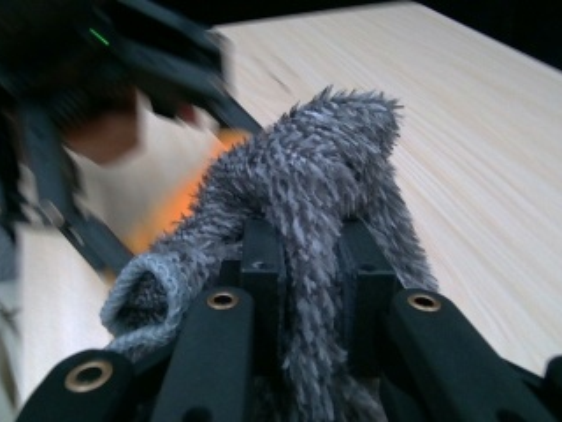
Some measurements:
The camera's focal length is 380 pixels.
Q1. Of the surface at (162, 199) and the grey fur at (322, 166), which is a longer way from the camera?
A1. That would be the surface at (162, 199).

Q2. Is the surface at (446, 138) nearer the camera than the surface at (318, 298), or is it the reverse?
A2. It's the surface at (318, 298).

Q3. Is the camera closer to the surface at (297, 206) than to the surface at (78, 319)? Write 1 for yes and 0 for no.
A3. 1

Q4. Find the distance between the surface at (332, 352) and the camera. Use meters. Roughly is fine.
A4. Maybe 0.08 m.

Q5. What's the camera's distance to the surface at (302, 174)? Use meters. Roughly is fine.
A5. That's 0.09 m.

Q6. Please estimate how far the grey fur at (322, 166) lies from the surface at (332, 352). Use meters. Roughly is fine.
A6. Close to 0.04 m.

